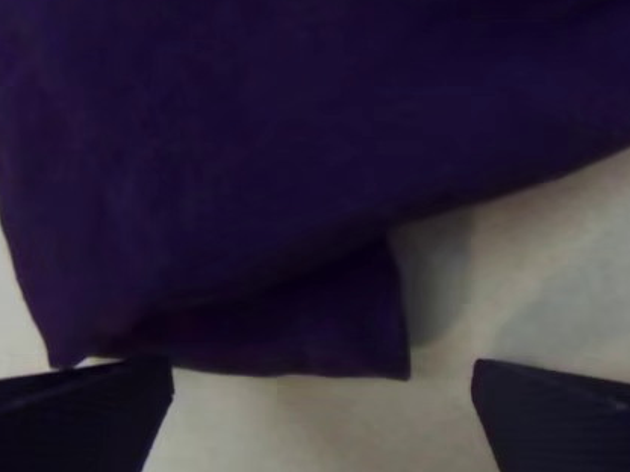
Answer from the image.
Q: At what distance from the camera does the point at (226, 463) appear in centimetres? Round it. Return JSON.
A: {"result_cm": 14}
Q: Where along the depth axis is the point at (188, 18), counting from the camera in centimetres? Round it. Return JSON.
A: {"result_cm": 13}
Q: What depth does the camera see the point at (420, 159) at in centimetres? Round it. Return JSON.
A: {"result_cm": 11}
